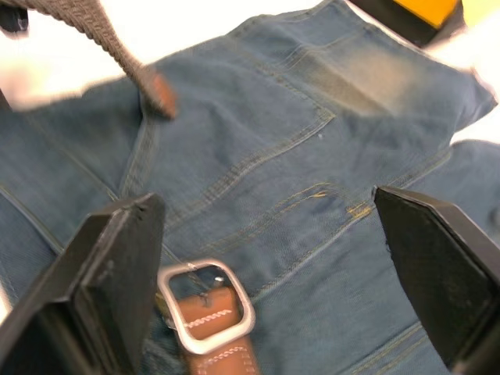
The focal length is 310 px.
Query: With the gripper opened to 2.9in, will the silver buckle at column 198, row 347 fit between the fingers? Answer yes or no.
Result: yes
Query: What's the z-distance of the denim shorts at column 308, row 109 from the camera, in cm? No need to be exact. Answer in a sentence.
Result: The denim shorts at column 308, row 109 appears at a camera distance of 30cm.
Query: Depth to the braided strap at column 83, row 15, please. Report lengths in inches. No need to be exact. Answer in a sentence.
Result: The braided strap at column 83, row 15 sits 6in from the camera.
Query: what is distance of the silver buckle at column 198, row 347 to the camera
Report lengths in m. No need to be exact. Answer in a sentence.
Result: The distance from the camera to the silver buckle at column 198, row 347 is 0.15m.
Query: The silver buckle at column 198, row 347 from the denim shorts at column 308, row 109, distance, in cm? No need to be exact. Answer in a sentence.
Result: The distance of the silver buckle at column 198, row 347 from the denim shorts at column 308, row 109 is about 23cm.
